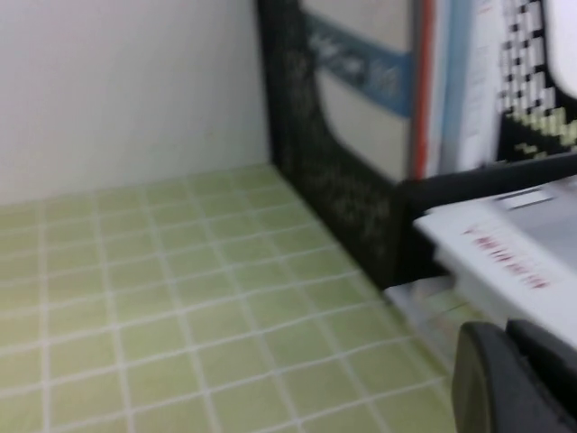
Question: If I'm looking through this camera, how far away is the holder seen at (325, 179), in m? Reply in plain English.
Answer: About 0.518m.

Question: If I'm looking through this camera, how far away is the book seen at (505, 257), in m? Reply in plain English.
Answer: About 0.341m.

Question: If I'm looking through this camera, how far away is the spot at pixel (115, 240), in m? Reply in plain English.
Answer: About 0.523m.

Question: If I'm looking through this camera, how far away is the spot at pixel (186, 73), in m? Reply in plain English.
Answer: About 0.573m.

